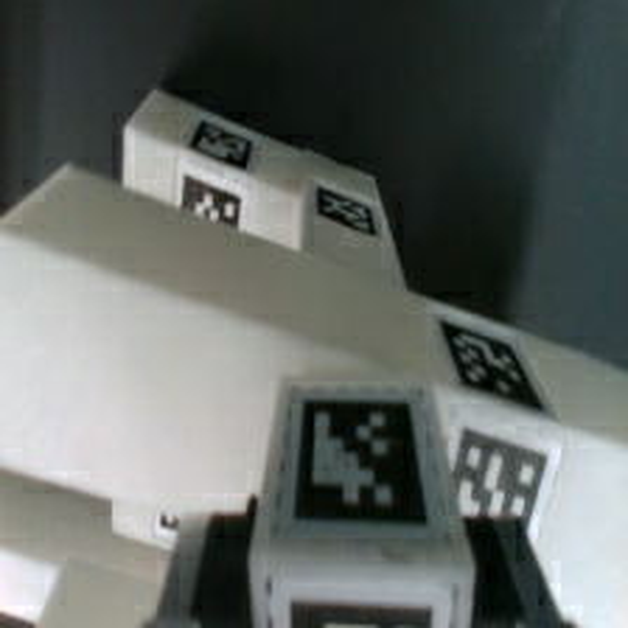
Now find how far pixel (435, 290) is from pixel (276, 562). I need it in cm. 15.4
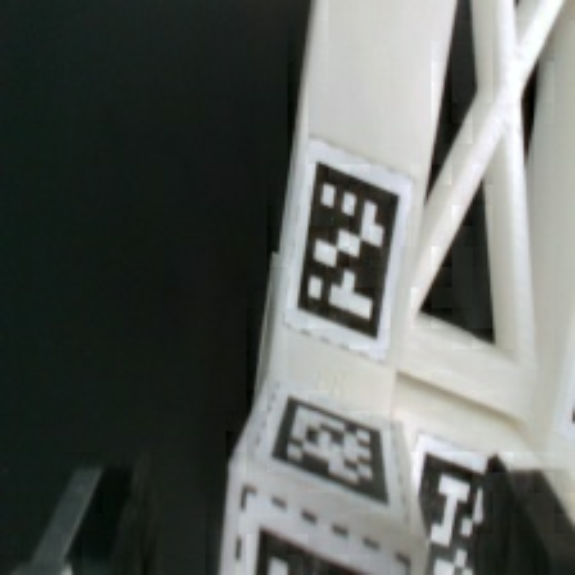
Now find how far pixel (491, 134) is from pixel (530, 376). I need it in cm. 3.9
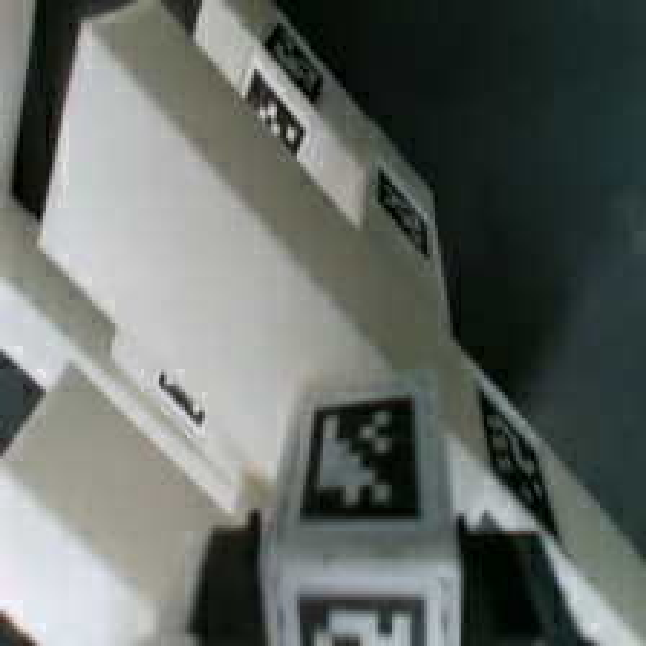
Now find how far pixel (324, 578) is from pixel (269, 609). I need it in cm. 0.9
